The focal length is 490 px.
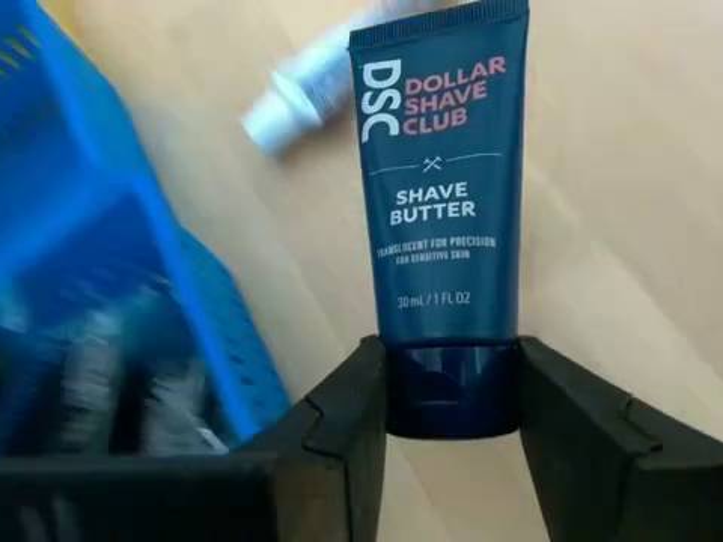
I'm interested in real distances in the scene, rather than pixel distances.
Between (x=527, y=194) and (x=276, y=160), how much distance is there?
10.1 cm

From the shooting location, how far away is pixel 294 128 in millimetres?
189

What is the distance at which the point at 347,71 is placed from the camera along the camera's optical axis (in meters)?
0.178

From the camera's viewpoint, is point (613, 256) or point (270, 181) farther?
point (270, 181)

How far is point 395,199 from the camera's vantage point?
104mm

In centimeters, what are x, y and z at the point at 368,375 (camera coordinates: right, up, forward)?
(0.1, -1.8, 8.3)

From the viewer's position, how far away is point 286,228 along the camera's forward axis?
0.193 metres

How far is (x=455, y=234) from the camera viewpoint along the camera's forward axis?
0.318 feet

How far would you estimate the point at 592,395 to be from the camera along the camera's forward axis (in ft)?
0.236

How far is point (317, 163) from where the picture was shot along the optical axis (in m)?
0.195

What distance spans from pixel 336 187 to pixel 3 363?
121mm

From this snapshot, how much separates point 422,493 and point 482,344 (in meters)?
0.083

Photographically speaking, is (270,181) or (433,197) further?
(270,181)

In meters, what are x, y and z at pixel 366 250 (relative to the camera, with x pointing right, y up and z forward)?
(0.002, 0.007, 0.179)

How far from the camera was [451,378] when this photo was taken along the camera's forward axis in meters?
0.091

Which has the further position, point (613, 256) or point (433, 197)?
point (613, 256)

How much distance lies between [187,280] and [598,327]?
0.121 metres

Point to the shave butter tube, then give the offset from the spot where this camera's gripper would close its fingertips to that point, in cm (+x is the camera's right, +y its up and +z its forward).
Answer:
(434,211), offset (-0.4, 3.1, -0.8)
